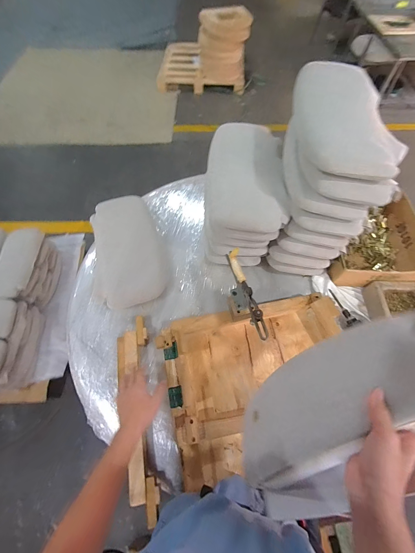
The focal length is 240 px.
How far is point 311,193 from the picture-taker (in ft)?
2.002

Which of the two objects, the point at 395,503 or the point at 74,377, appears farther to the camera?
the point at 74,377

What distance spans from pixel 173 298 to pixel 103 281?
24.8 centimetres

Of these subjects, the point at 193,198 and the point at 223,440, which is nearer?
the point at 223,440

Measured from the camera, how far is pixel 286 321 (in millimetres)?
778

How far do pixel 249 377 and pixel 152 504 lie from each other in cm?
37.3

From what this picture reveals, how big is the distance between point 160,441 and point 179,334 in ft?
0.914

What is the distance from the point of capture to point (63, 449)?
134.2 centimetres

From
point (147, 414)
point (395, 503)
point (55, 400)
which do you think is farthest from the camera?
point (55, 400)

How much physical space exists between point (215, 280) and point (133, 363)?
37.6cm

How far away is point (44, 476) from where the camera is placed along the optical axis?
129.6 centimetres

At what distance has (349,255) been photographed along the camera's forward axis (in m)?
0.899

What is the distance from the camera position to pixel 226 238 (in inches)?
28.88

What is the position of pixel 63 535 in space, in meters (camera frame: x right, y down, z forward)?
(-0.220, 0.394, 0.371)

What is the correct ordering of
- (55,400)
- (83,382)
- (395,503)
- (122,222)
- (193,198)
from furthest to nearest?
(55,400), (193,198), (122,222), (83,382), (395,503)

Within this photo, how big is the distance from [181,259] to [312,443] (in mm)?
657

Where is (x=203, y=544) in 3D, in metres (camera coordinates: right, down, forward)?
(-0.005, 0.322, 0.293)

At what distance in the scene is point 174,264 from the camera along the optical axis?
2.892 feet

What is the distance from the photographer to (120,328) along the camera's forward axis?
78.3cm

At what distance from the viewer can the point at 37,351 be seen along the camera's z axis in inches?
54.77

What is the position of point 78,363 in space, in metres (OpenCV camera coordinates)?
(-0.394, 0.267, 0.744)

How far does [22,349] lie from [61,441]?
0.554 metres

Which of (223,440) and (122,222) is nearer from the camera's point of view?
(223,440)
